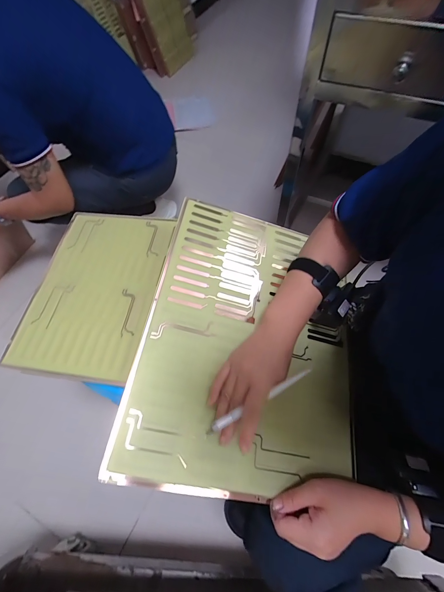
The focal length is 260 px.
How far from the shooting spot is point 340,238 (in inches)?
13.64

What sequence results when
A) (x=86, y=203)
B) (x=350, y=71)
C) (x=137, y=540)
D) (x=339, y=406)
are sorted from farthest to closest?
(x=86, y=203)
(x=137, y=540)
(x=350, y=71)
(x=339, y=406)

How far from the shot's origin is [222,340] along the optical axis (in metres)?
0.380

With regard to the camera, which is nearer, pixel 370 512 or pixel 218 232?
pixel 370 512

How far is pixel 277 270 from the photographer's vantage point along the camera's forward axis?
459mm

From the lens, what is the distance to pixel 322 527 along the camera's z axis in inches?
11.08

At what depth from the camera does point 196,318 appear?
38.6 centimetres

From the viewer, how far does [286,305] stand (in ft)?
1.173

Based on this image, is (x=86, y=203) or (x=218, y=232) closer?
(x=218, y=232)

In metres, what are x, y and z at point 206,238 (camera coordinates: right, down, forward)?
(-0.027, -0.099, 0.444)

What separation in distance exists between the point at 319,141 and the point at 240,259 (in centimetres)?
116.5

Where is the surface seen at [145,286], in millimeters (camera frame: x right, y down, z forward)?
(-137, -17, 468)

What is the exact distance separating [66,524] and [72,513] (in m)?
0.023

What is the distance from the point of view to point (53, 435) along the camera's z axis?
2.815ft

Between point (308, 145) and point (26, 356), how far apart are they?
5.400 feet

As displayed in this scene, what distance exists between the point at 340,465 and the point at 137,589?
445 mm

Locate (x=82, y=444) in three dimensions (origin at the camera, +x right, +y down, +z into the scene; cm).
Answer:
(-44.4, 47.5, 82.4)

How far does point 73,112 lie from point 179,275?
679 mm

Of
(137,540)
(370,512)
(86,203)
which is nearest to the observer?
(370,512)

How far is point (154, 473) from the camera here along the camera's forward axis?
0.973 ft

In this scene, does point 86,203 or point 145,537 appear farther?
point 86,203

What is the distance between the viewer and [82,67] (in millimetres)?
693

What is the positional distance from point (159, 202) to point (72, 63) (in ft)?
1.476
